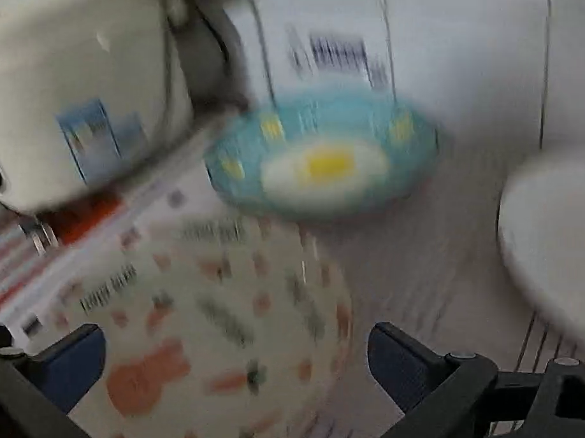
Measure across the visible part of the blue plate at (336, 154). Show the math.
Real span ≈ 20.2 cm
Edge pixels: (210, 178), (437, 131)
Apparent span = √((437 - 210)² + (178 - 131)²) = 232 px
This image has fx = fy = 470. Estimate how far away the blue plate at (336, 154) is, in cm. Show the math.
Depth = focal length × real span / apparent span = 470 × 20.2 / 232 = 40.9 cm
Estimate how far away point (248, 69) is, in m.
0.545
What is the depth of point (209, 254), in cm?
34.4
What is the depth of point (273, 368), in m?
0.255
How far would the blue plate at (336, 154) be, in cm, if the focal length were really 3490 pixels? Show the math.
Depth = focal length × real span / apparent span = 3490 × 20.2 / 232 = 303.9 cm
